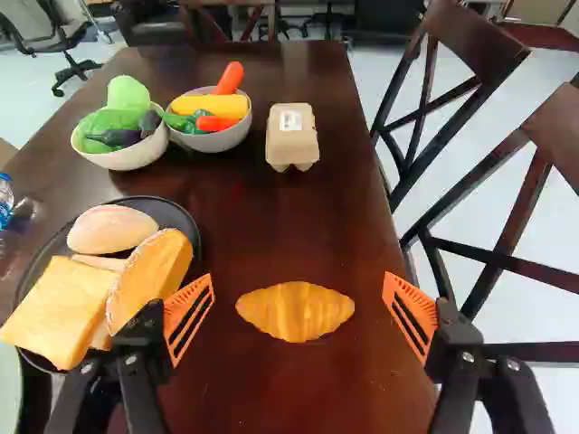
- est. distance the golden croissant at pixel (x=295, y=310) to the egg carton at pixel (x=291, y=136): 28 centimeters
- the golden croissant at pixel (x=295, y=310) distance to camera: 24 centimeters
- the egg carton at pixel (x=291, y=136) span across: 9 centimeters
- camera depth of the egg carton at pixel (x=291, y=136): 38 centimeters
